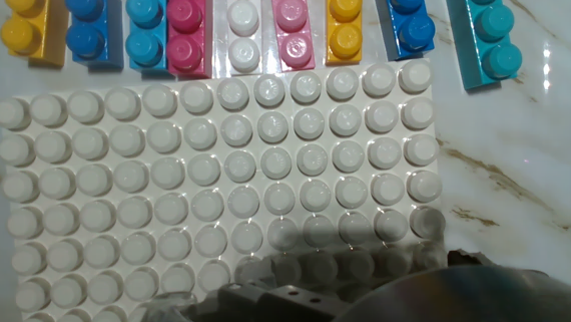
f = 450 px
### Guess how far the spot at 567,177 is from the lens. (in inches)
Close to 16.9 in.

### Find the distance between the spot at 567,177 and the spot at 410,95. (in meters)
Approximately 0.174 m.

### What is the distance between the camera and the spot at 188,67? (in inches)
The depth is 14.7 in.

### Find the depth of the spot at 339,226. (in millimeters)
Roughly 399 mm from the viewpoint.

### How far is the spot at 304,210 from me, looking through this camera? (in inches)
That's 15.7 in.

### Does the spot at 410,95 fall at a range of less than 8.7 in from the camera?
No

